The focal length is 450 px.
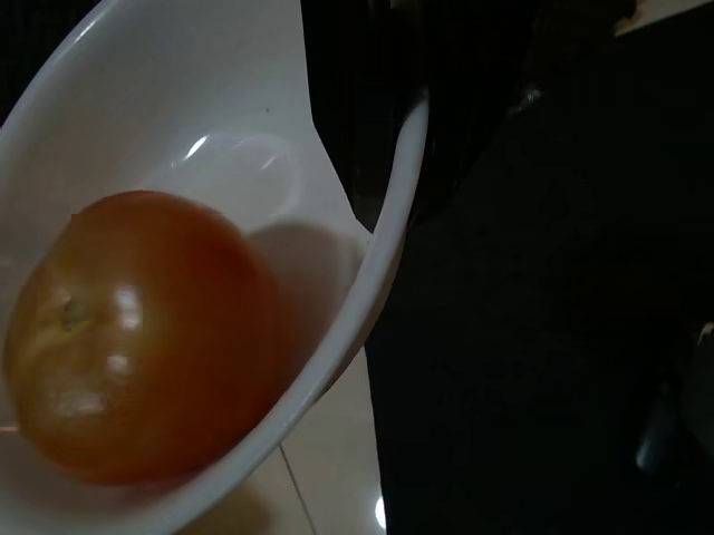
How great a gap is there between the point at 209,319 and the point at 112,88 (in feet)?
0.35

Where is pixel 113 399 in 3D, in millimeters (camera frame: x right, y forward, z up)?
(-52, 96, -29)

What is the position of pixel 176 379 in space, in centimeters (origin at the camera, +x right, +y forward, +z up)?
(-3.9, 9.8, -2.6)

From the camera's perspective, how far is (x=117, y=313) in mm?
88

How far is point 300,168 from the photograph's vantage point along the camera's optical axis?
0.469ft

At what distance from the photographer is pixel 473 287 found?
0.43 m

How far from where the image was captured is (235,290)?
3.84 inches

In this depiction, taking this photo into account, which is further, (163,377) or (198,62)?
(198,62)

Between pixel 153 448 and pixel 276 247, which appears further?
pixel 276 247

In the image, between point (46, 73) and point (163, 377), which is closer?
point (163, 377)

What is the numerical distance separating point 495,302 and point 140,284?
0.38 metres

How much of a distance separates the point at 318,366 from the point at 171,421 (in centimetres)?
4.8

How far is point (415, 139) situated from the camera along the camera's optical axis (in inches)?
2.66

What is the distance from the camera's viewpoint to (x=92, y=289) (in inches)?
3.61

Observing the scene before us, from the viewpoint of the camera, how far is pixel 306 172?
141 mm

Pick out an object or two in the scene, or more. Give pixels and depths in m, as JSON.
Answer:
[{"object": "red-orange tomato", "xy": [140, 336], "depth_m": 0.087}, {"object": "white bowl", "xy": [224, 100], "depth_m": 0.156}]

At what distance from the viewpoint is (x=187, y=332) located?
9.2 centimetres

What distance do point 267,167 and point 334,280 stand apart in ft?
0.17
